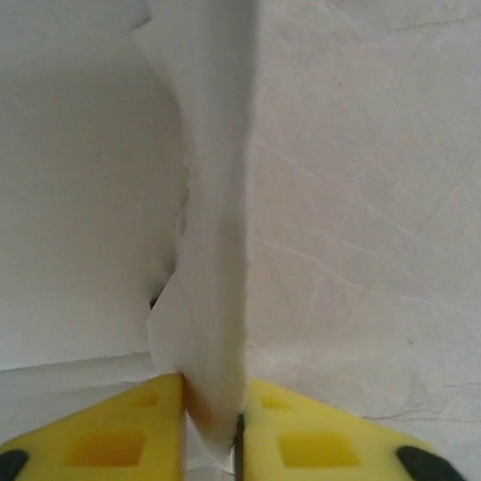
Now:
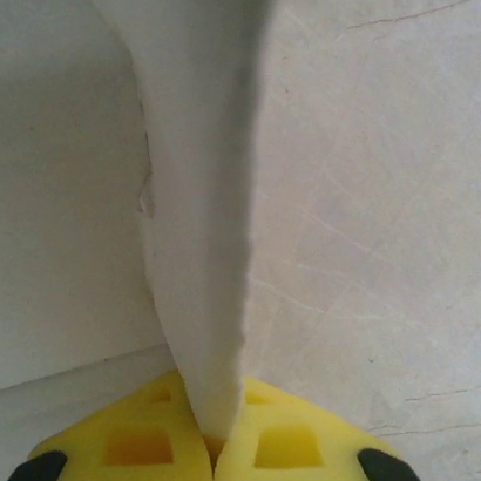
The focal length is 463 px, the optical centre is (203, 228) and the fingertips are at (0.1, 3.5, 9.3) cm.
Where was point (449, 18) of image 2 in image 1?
out of view
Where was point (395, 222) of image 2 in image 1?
[438, 209]
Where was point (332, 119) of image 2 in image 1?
[380, 110]
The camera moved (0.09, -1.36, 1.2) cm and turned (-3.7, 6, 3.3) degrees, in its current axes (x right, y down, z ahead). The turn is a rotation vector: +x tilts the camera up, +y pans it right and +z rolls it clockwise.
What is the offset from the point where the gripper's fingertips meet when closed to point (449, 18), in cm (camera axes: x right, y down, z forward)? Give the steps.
In image 1: out of view, so can't triangulate
Depth by eye: about 9.7 cm
Right of the camera = (x - centre x) * depth / focal length = (449 - 203) * 9.7 / 463 = 5.2 cm
Down from the camera = (y - centre y) * depth / focal length = (18 - 228) * 9.7 / 463 = -4.4 cm
Offset = (right, down, depth) - fingertips = (5.2, -4.4, 9.7) - (0.1, 3.5, 9.3) = (5.1, -7.9, 0.4) cm
Is that point where the fingertips would close? no
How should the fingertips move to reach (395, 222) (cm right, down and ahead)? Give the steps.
In image 1: (438, 209)
Lens distortion: small
Corrected for the turn = (438, 209) rotated by (3.7, -6, -3.3) degrees = (379, 169)
Parallax in y = 169 - 222 = -53 px
Pixels from centre = 169 - 228 = -59 px
Depth = (focal length * move down - pixels from centre * move ahead) / parallax = (463 * (-1.36) - (-59) * 1.2) / (-53) = (-629.68 - (-70.8)) / (-53) = -558.88 / (-53) = 10.5 cm
Right of the camera = (x - centre x) * depth / focal length = (395 - 203) * 10.5 / 463 = 4.4 cm
Down from the camera = (y - centre y) * depth / focal length = (222 - 228) * 10.5 / 463 = -0.1 cm
Offset = (right, down, depth) - fingertips = (4.4, -0.1, 10.5) - (0.1, 3.5, 9.3) = (4.3, -3.6, 1.2) cm
Is that point where the fingertips would close? no
